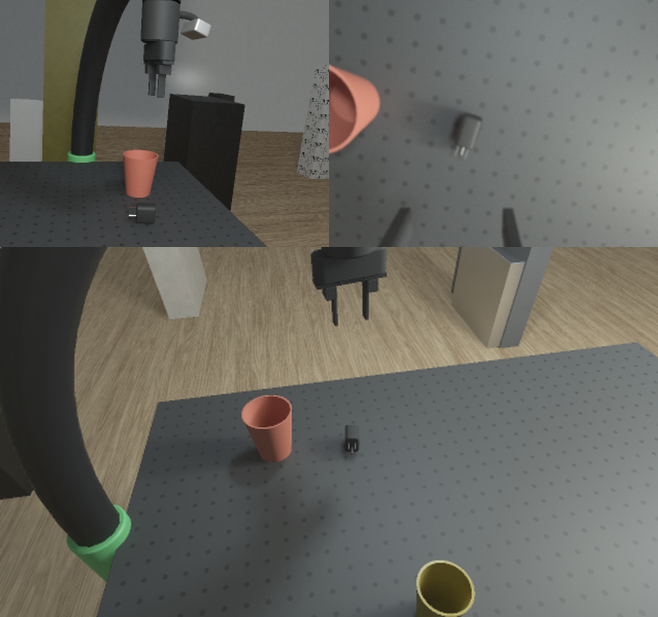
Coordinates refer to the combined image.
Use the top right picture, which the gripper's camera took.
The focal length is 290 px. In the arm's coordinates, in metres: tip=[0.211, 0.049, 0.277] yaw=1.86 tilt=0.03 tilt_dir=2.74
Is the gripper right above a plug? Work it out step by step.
Plug: pixel (468, 132)
Where the gripper would land: (467, 132)
Offset right in the image ≈ 0.001 m
Offset up in the image ≈ 0.000 m
Image right, in the arm's axes = (cos(yaw), sin(yaw)) = (cos(1.86), sin(1.86)) = (-0.285, 0.958)
Image up, in the arm's axes = (-sin(yaw), cos(yaw)) = (-0.958, -0.285)
Move = offset right · image right + offset up · image up = 0.001 · (-0.285, 0.958) + 0.000 · (-0.958, -0.285) = (0.000, 0.001) m
Goal = tip + move = (0.211, 0.049) + (0.000, 0.001) = (0.211, 0.050) m
Length of the move = √(0.000² + 0.001²) = 0.001 m
Lined up (within 0.02 m)? 0.001 < 0.02, so yes
